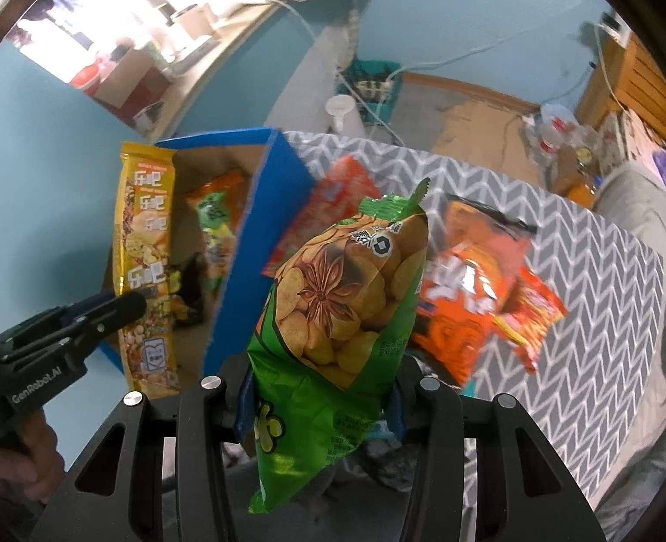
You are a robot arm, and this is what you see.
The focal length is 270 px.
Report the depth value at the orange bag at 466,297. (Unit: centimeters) 19.5
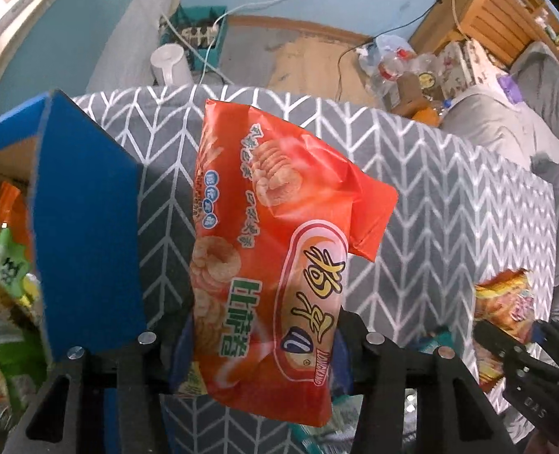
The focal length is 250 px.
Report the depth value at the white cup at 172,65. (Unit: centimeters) 64.0
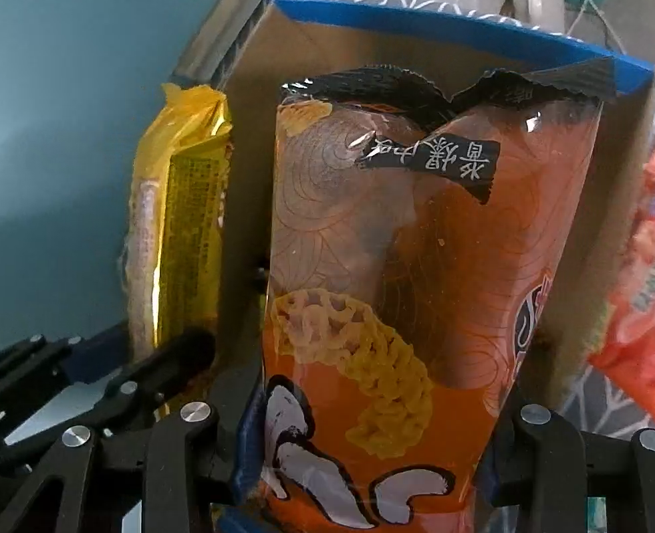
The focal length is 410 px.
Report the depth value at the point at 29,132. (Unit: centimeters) 29.5
